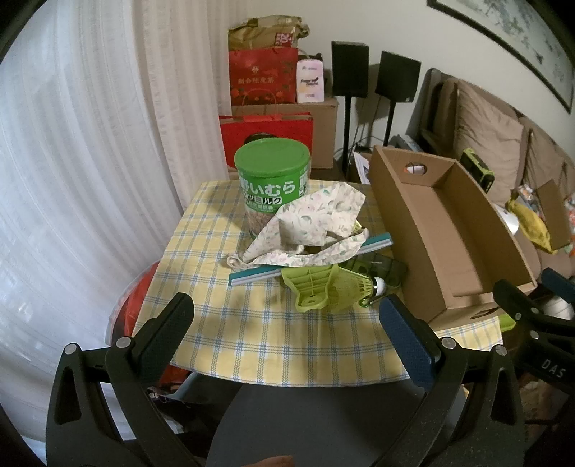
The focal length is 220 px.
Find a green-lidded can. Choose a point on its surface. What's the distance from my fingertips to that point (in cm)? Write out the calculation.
Where the fingertips would meet: pixel (285, 290), depth ≈ 13.1 cm
Green-lidded can: pixel (272, 180), depth ≈ 26.1 cm
Ahead = object depth − fingertip depth = 26.1 − 13.1 = 13.0 cm
Right of the fingertips ≈ -1.6 cm
Down from the fingertips ≈ -9.8 cm
Distance = √(ahead² + right² + down²) = √(13.0² + (-1.6)² + (-9.8)²) = 16.4 cm
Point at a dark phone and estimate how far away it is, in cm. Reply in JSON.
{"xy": [380, 268], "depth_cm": 28.1}
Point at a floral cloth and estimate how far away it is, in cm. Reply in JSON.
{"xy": [316, 223], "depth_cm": 26.4}
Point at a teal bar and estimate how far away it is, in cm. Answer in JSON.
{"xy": [257, 274], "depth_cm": 28.0}
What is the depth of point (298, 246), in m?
0.293
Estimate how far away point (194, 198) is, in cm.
42.2
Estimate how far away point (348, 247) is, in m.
0.267
